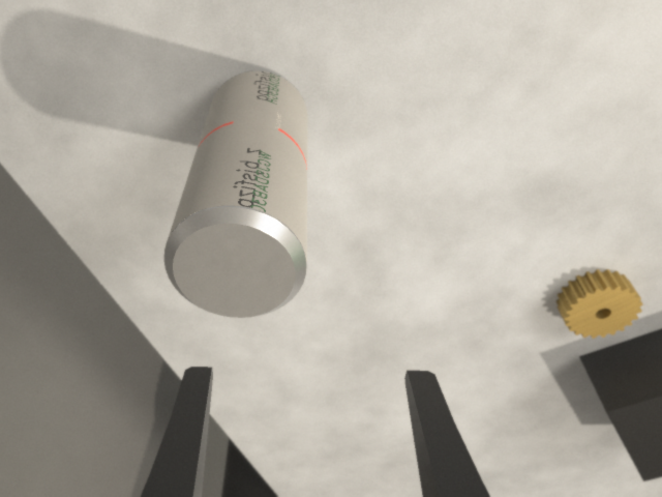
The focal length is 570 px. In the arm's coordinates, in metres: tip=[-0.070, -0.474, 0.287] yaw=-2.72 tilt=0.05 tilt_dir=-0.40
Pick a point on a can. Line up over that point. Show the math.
Can: at (244, 202)
Where the gripper would land: (309, 80)
Error right in the picture ≈ -0.022 m
Error up in the picture ≈ 0.007 m, ignoring height (the point only appears below the landing spot because of the viewpoint)
Picture right, in the arm's axes = (cos(yaw), sin(yaw)) = (cos(-2.72), sin(-2.72)) = (-0.912, -0.409)
Picture up, in the arm's axes = (-sin(yaw), cos(yaw)) = (0.409, -0.912)
Move = error right × picture right + error up × picture up = -0.022 × (-0.912, -0.409) + 0.007 × (0.409, -0.912) = (0.023, 0.003) m
Goal = tip + move = (-0.070, -0.474) + (0.023, 0.003) = (-0.047, -0.471) m
Distance to move = √(0.023² + 0.003²) = 0.023 m
Lined up before the move (within 0.02 m)? 0.023 ≥ 0.02, so no
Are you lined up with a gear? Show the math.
Gear: at (599, 303)
Where the gripper would land: (309, 80)
Error right in the picture ≈ 0.190 m
Error up in the picture ≈ -0.134 m
Picture right, in the arm's axes = (cos(yaw), sin(yaw)) = (cos(-2.72), sin(-2.72)) = (-0.912, -0.409)
Picture up, in the arm's axes = (-sin(yaw), cos(yaw)) = (0.409, -0.912)
Move = error right × picture right + error up × picture up = 0.190 × (-0.912, -0.409) + (-0.134) × (0.409, -0.912) = (-0.228, 0.044) m
Goal = tip + move = (-0.070, -0.474) + (-0.228, 0.044) = (-0.298, -0.430) m
Distance to move = √((-0.228)² + 0.044²) = 0.232 m
Lined up (within 0.02 m)? 0.232 ≥ 0.02, so no
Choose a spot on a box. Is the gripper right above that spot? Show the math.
Box: at (656, 396)
Where the gripper would land: (309, 80)
Error right in the picture ≈ 0.230 m
Error up in the picture ≈ -0.183 m
Picture right, in the arm's axes = (cos(yaw), sin(yaw)) = (cos(-2.72), sin(-2.72)) = (-0.912, -0.409)
Picture up, in the arm's axes = (-sin(yaw), cos(yaw)) = (0.409, -0.912)
Move = error right × picture right + error up × picture up = 0.230 × (-0.912, -0.409) + (-0.183) × (0.409, -0.912) = (-0.285, 0.073) m
Goal = tip + move = (-0.070, -0.474) + (-0.285, 0.073) = (-0.355, -0.401) m
Distance to move = √((-0.285)² + 0.073²) = 0.294 m
Lined up (within 0.02 m)? 0.294 ≥ 0.02, so no
